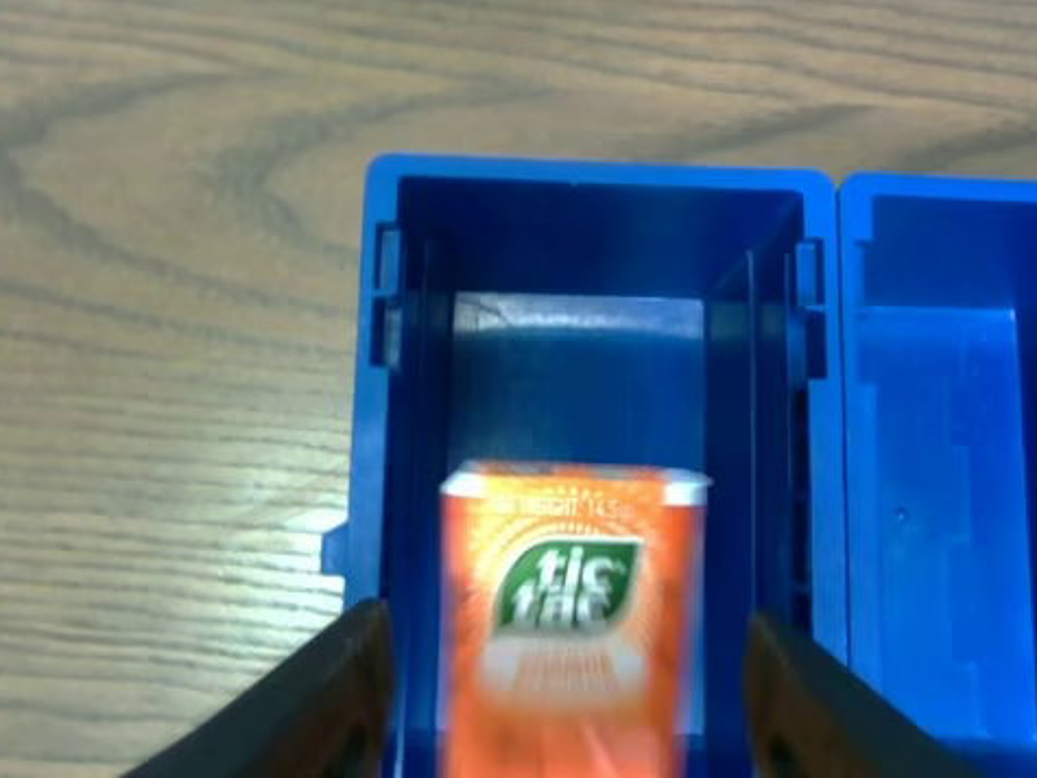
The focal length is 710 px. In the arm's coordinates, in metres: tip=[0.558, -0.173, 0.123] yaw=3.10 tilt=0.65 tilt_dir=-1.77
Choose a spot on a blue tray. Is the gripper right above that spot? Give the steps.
Blue tray: at (944, 361)
Where the gripper would land: (530, 571)
Offset right in the image: about 0.128 m
Offset up in the image: about 0.068 m
Image right, in the arm's axes = (cos(yaw), sin(yaw)) = (cos(3.10), sin(3.10)) = (-0.999, 0.042)
Image up, in the arm's axes = (-sin(yaw), cos(yaw)) = (-0.042, -0.999)
Move = offset right * image right + offset up * image up = 0.128 * (-0.999, 0.042) + 0.068 * (-0.042, -0.999) = (-0.131, -0.063) m
Goal = tip + move = (0.558, -0.173) + (-0.131, -0.063) = (0.427, -0.236) m
Distance to move = sqrt((-0.131)^2 + (-0.063)^2) = 0.145 m
Lined up (within 0.02 m)? 0.145 >= 0.02, so no
